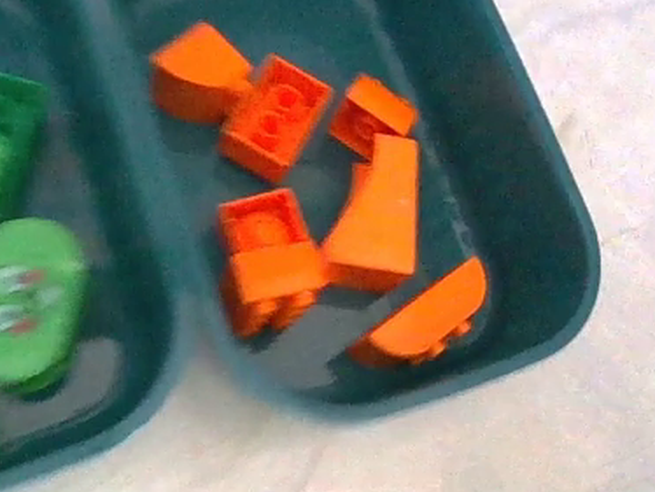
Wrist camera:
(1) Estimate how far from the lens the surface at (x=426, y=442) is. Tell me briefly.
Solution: In camera coordinates, the surface at (x=426, y=442) has a depth of 306 mm.
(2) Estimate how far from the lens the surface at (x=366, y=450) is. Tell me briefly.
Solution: In camera coordinates, the surface at (x=366, y=450) has a depth of 296 mm.
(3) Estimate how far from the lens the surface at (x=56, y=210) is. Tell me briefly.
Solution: In camera coordinates, the surface at (x=56, y=210) has a depth of 289 mm.
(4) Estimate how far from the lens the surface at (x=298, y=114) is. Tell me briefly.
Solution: In camera coordinates, the surface at (x=298, y=114) has a depth of 316 mm.
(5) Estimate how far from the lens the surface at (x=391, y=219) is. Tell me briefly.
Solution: In camera coordinates, the surface at (x=391, y=219) has a depth of 299 mm.
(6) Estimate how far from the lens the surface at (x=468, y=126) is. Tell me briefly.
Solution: In camera coordinates, the surface at (x=468, y=126) has a depth of 336 mm.
